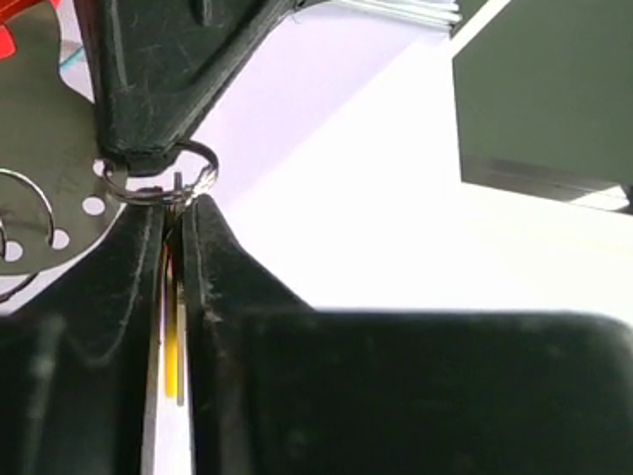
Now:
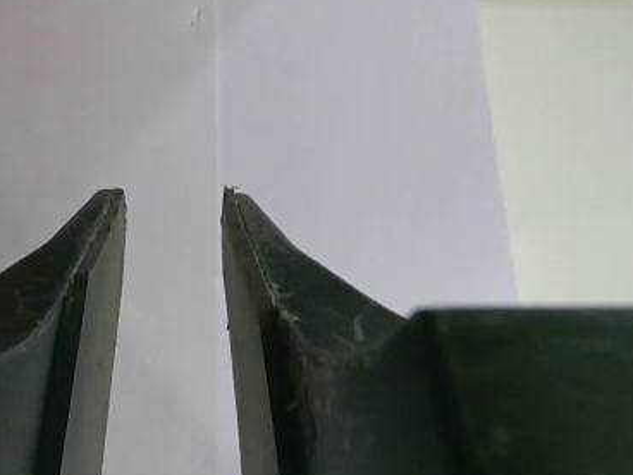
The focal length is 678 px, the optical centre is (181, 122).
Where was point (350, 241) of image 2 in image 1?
hidden
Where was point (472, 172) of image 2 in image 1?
hidden
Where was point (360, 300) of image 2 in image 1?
on the gripper
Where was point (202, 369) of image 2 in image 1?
out of view
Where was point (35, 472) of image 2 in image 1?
on the gripper
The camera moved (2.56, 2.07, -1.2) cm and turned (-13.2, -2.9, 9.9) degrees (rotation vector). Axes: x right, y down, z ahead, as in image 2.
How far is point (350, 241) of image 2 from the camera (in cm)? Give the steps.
Same point in image 1: hidden, so can't triangulate
Depth by eye ≈ 77.6 cm
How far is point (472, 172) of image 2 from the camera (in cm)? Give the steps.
Same point in image 1: hidden, so can't triangulate
Depth by eye ≈ 81.2 cm
